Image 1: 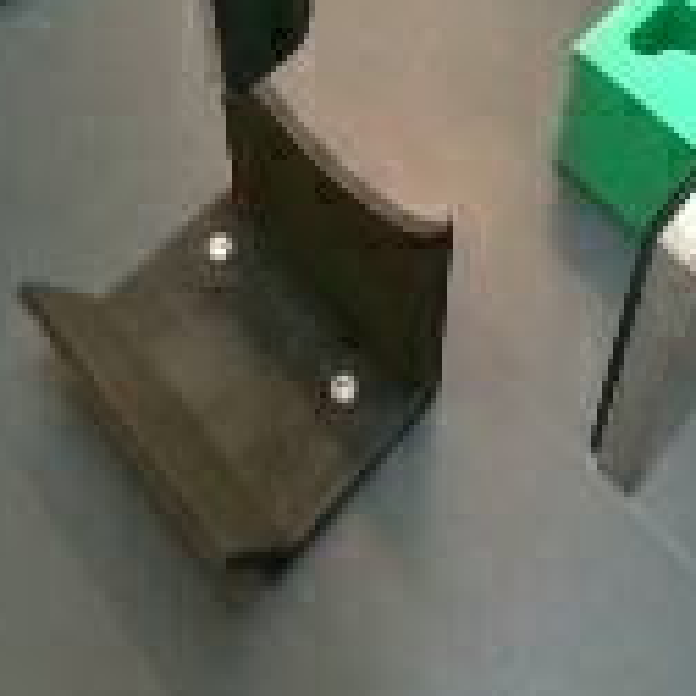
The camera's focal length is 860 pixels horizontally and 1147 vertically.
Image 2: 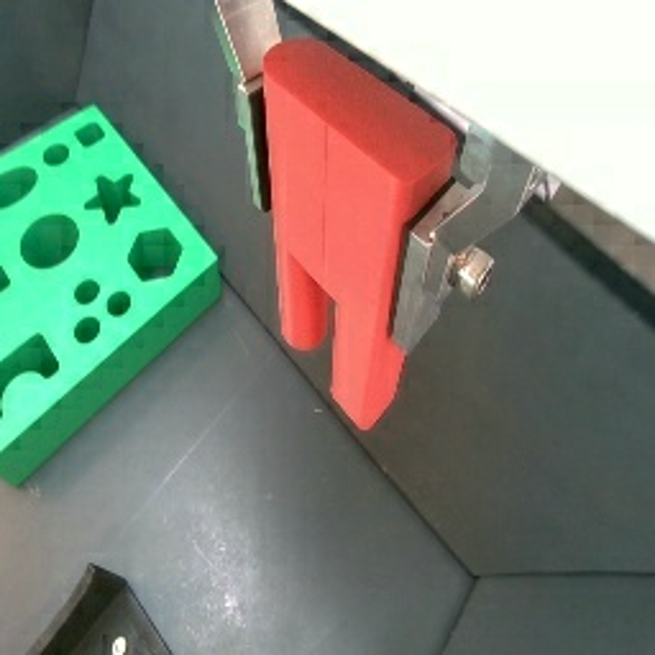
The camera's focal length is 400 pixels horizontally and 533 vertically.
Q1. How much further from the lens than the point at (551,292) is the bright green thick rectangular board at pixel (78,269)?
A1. 7.1 centimeters.

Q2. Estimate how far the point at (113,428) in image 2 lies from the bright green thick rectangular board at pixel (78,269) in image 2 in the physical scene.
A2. ~11.9 centimeters

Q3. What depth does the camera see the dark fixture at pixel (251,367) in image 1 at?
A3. Maybe 34.1 centimeters.

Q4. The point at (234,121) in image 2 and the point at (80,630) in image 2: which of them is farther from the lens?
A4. Probably the point at (234,121) in image 2.

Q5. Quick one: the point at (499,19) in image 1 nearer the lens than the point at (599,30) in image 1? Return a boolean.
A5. False

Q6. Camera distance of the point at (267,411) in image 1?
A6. About 33.2 centimeters.

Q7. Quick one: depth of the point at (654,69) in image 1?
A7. Approximately 35.4 centimeters.

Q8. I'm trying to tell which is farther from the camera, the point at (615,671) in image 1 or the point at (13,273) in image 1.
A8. The point at (13,273) in image 1 is farther.

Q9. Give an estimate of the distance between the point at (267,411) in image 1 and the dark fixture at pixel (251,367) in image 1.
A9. Best guess: 1.7 centimeters.

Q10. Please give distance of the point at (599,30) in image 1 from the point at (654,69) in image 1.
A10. It's about 2.7 centimeters.

